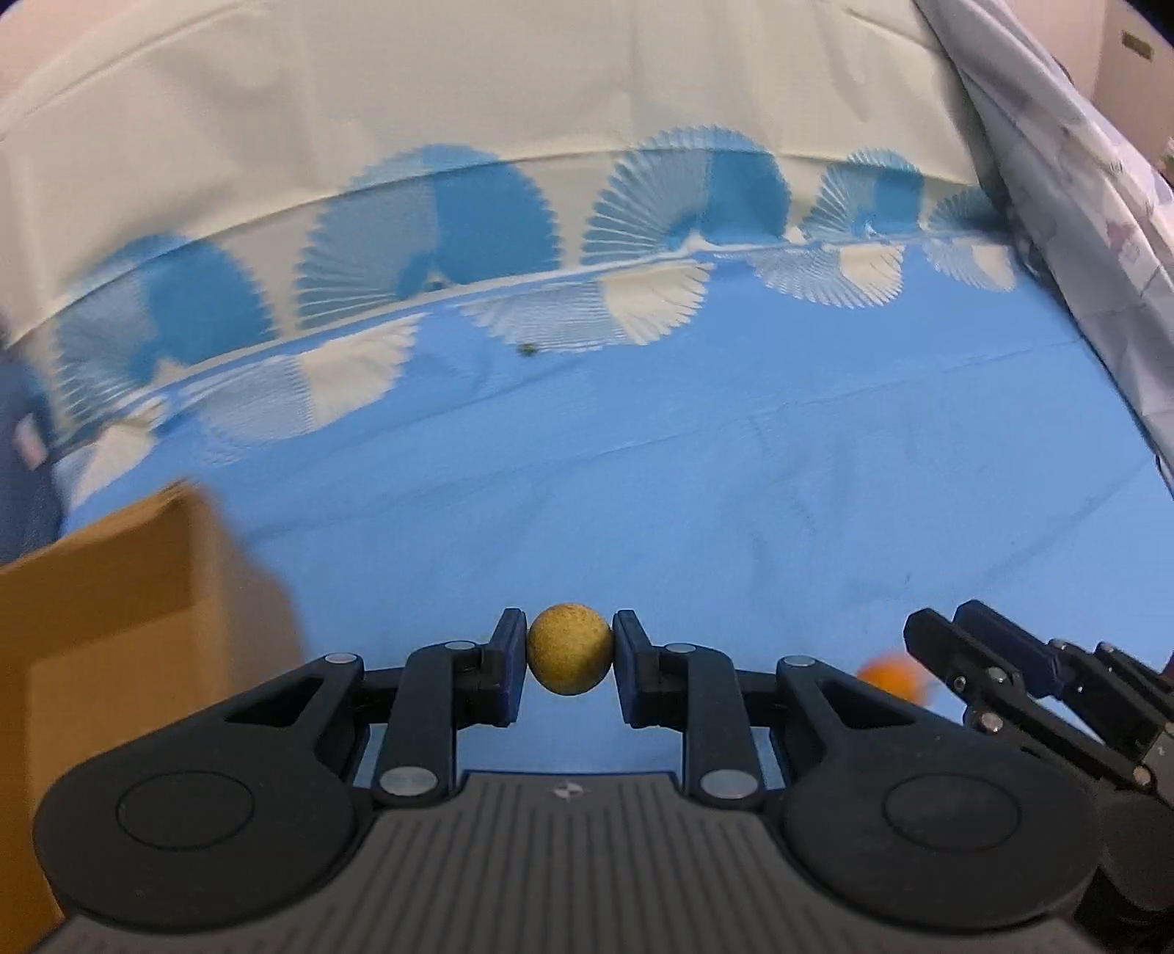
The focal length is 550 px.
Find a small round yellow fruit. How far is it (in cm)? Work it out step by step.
Pixel: (569, 641)
Opposite edges: (570, 604), (570, 695)
Span in the image = 695 − 604 = 91 px
True span ≈ 2.3 cm
Depth = focal length × true span / span in the image = 550 × 2.3 / 91 = 13.9 cm
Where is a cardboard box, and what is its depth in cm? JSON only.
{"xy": [140, 621], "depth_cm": 28.6}
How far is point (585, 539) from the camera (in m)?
0.37
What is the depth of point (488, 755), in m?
0.28
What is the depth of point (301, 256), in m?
0.43
